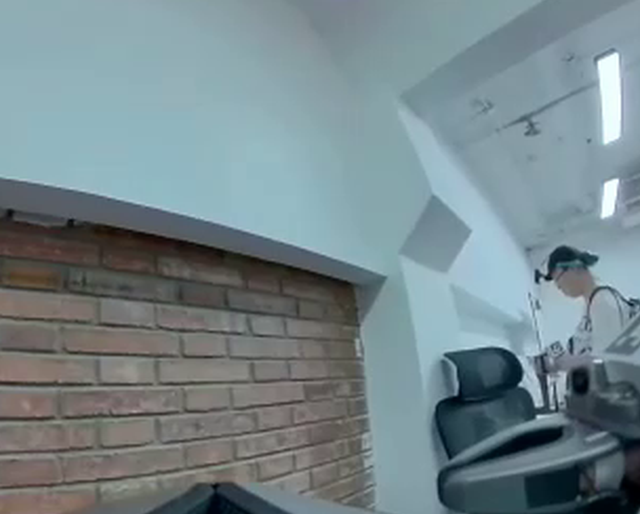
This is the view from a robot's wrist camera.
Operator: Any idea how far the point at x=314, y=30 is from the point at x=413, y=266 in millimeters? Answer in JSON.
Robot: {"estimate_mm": 1358}
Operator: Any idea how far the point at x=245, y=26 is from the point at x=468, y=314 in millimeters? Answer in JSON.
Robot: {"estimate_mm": 1562}
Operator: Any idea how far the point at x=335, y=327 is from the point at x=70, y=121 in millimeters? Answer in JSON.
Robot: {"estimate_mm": 856}
